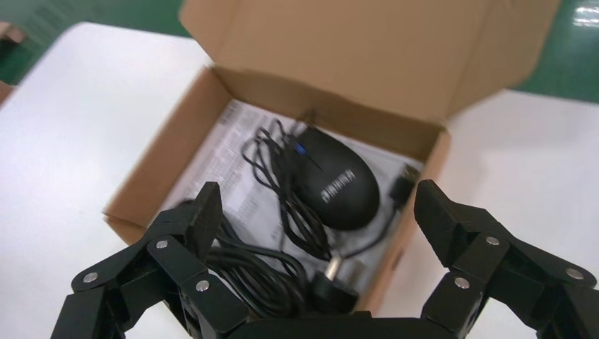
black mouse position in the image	(336, 180)
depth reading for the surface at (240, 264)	255 millimetres
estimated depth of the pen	pen not found
